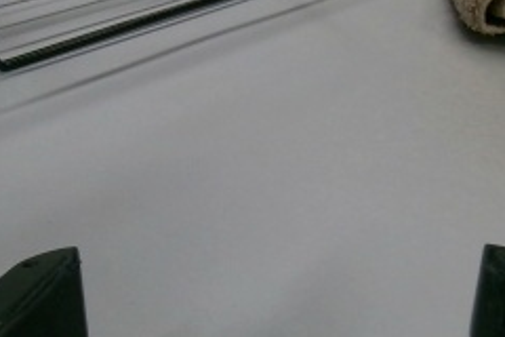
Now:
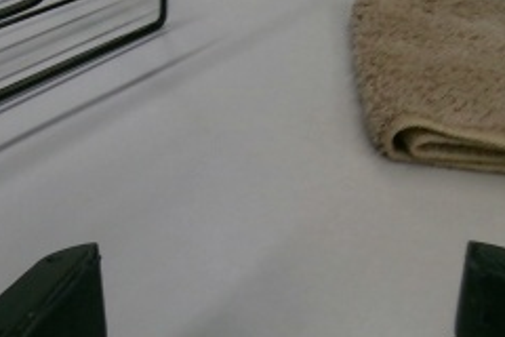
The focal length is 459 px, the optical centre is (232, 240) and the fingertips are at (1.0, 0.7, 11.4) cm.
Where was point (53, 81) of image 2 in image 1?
[225, 2]
